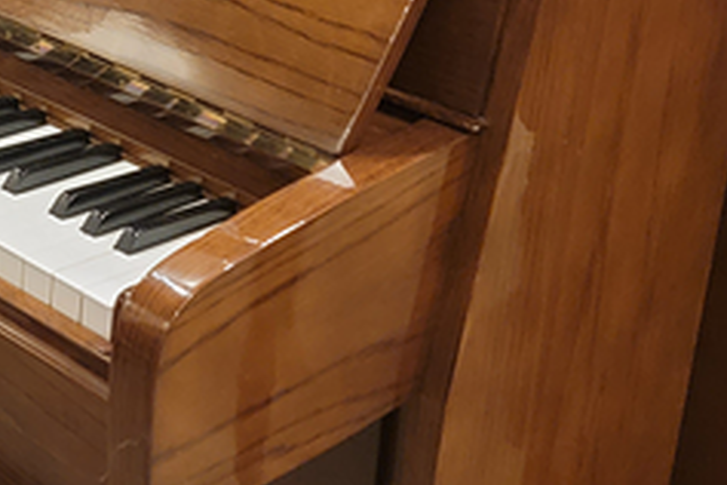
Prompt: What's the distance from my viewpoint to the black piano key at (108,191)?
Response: approx. 2.12 m

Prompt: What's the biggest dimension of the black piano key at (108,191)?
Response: approx. 0.11 m

